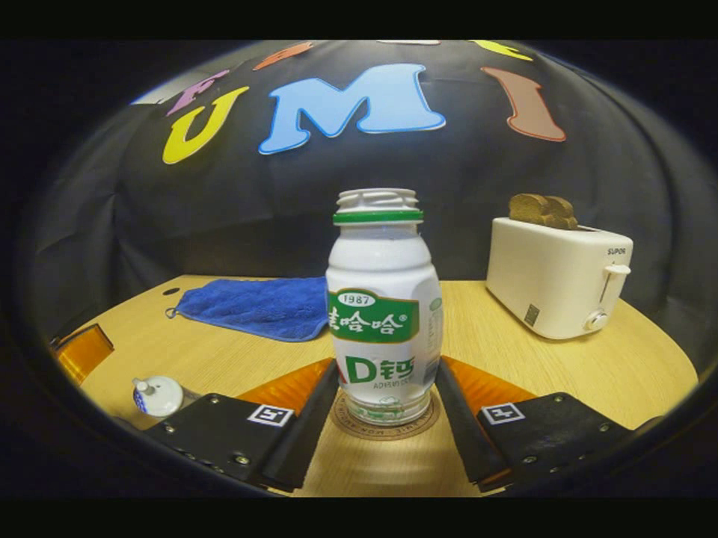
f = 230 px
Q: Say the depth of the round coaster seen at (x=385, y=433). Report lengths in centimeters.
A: It's about 11.9 centimeters away.
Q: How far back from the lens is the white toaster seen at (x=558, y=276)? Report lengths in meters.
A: I'd estimate 0.164 meters.
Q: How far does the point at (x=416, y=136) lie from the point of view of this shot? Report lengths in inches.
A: The point at (x=416, y=136) sits about 12.1 inches away.
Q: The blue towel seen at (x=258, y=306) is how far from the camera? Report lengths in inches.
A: I'd say 12.7 inches.
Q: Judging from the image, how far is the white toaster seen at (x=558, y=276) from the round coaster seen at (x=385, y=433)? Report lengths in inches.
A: 9.4 inches
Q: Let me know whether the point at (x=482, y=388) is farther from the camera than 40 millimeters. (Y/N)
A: Y
